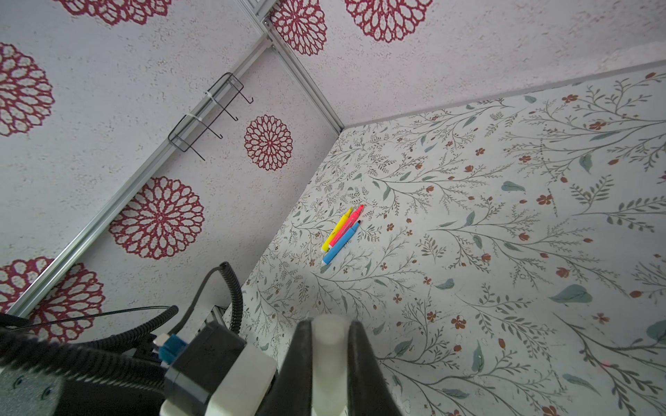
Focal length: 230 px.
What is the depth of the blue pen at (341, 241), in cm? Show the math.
True span ~ 12.1 cm
Opposite edges: (323, 263), (359, 221)
Span in pixels = sqrt((359 - 323)**2 + (263 - 221)**2) = 55 px
Depth = focal length * true span / span in pixels = 230 * 12.1 / 55 = 50.6 cm
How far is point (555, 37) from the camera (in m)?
0.40
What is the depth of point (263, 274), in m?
0.66
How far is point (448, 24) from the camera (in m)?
0.47
